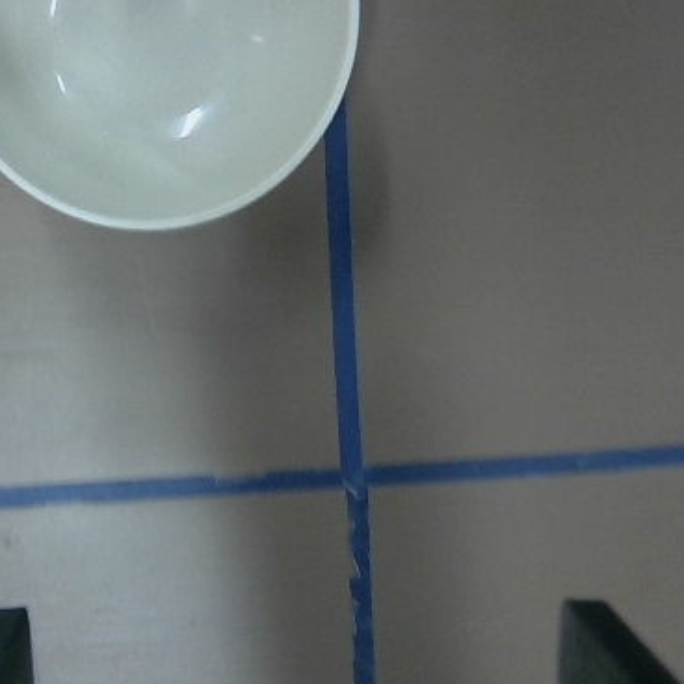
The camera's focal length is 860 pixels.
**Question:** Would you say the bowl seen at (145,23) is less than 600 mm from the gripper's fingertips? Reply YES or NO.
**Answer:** YES

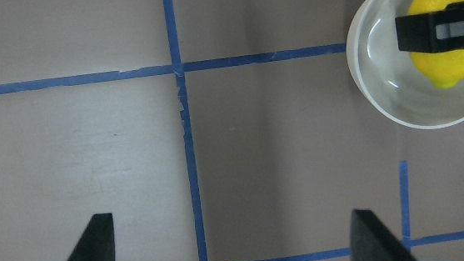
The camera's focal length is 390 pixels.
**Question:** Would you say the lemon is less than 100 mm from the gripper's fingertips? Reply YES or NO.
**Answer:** NO

